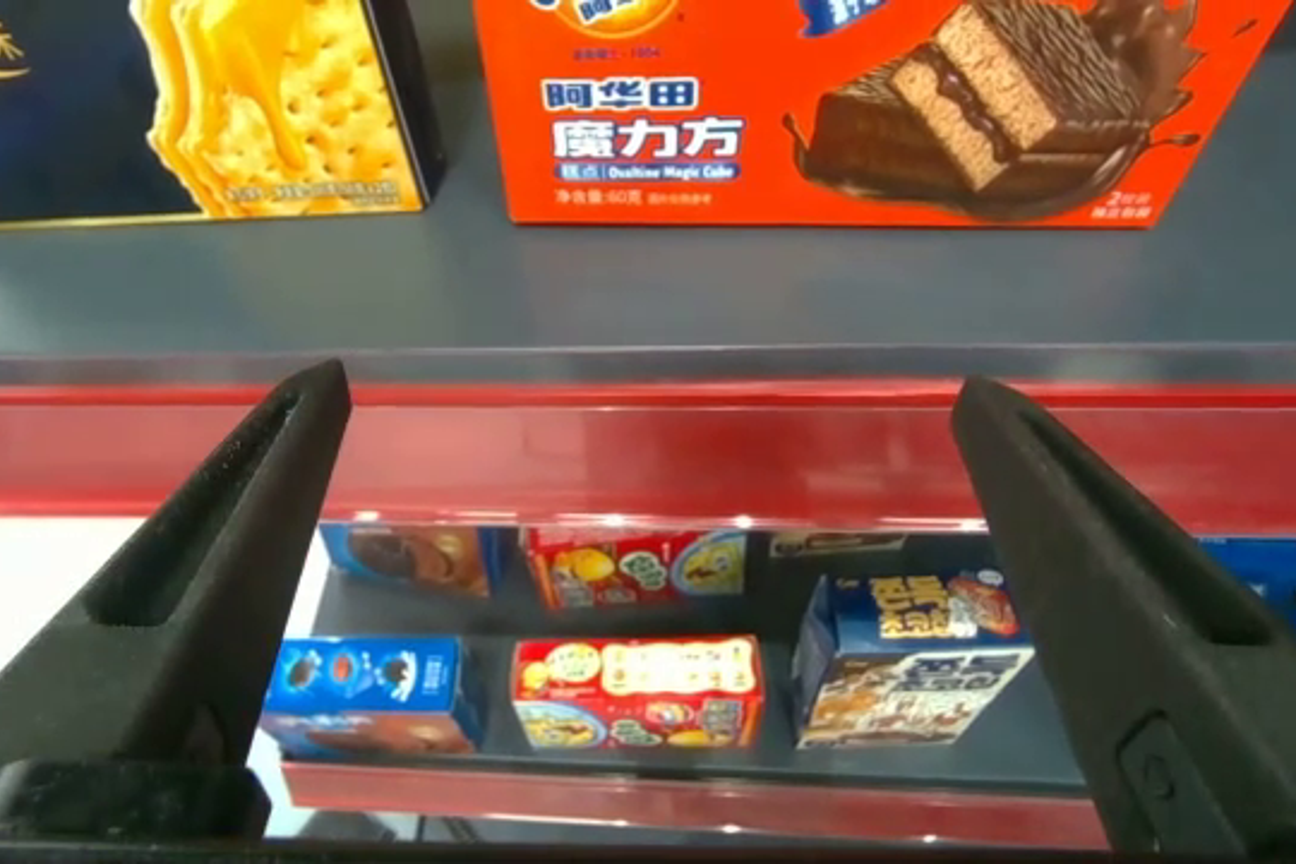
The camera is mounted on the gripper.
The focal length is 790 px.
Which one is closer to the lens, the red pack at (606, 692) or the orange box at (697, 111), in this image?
I'd say the orange box.

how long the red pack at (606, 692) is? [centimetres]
Roughly 14.7 centimetres at its longest.

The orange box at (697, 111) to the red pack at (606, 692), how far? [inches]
Looks like 13.9 inches.

